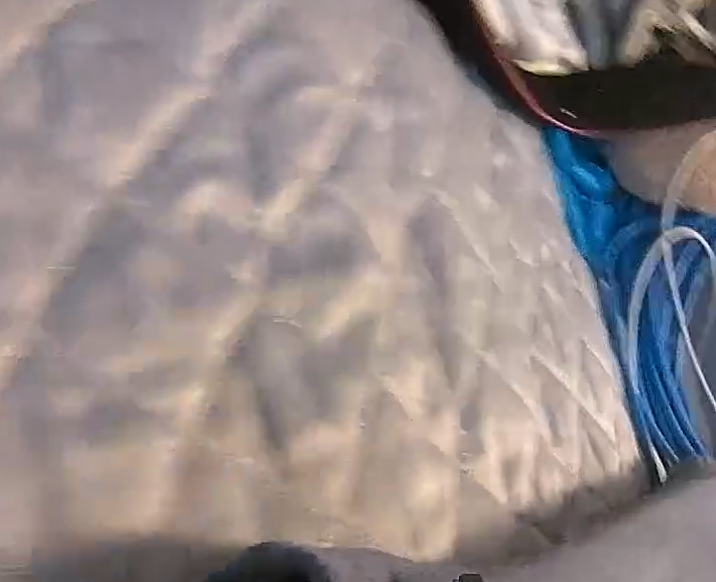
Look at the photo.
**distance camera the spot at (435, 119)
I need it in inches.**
Around 10.5 in

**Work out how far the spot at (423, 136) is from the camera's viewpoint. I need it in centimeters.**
Around 25.3 cm

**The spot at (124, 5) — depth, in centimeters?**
Around 16.8 cm

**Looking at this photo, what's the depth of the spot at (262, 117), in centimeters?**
Around 18.9 cm

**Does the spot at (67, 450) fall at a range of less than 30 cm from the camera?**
Yes

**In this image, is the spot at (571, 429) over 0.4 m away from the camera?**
No

